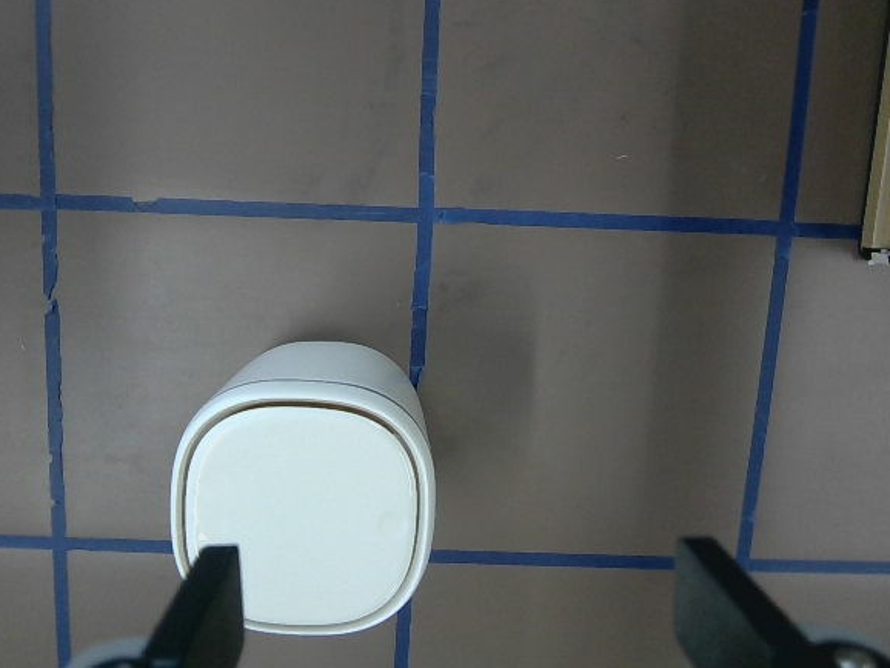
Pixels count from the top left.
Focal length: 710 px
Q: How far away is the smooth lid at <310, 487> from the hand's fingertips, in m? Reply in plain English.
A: Straight-line range from the fingertips to the smooth lid at <310, 487>: 0.197 meters.
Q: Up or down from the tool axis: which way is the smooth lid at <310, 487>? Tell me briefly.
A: It's down.
